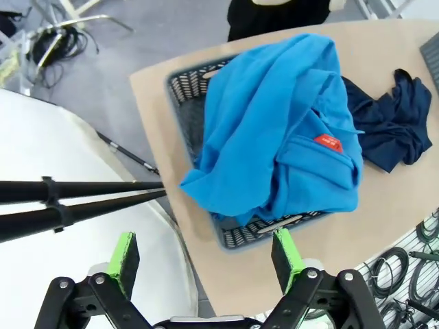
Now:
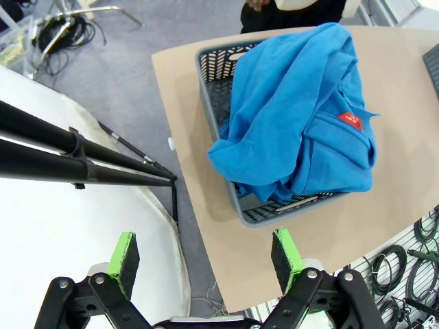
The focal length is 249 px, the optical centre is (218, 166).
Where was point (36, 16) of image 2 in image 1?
[28, 29]
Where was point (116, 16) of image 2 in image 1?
[107, 23]
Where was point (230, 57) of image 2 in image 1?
[204, 76]
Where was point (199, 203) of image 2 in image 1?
[185, 224]
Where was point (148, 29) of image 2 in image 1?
[139, 34]
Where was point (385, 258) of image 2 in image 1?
[386, 261]
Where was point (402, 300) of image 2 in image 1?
[405, 302]
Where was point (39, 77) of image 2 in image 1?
[36, 91]
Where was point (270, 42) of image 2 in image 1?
[240, 59]
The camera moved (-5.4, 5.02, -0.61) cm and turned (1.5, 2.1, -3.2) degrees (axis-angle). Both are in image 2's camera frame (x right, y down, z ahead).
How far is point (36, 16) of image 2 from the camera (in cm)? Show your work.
Same point in image 1: (28, 29)
Lens distortion: too large to triangulate
Depth ≈ 135.7 cm
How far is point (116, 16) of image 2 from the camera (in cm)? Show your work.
Same point in image 1: (107, 23)
Lens distortion: too large to triangulate
Depth ≈ 140.9 cm
